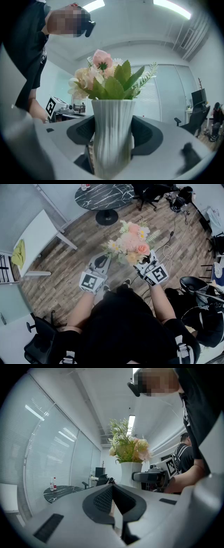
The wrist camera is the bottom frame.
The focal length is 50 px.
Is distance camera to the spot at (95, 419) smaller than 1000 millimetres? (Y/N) N.
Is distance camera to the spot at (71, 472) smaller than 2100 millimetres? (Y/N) Y.
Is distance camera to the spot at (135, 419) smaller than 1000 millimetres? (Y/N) N.
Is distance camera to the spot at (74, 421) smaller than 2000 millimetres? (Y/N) Y.
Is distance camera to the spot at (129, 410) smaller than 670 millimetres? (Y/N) N.
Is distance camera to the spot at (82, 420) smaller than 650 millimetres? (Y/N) N.
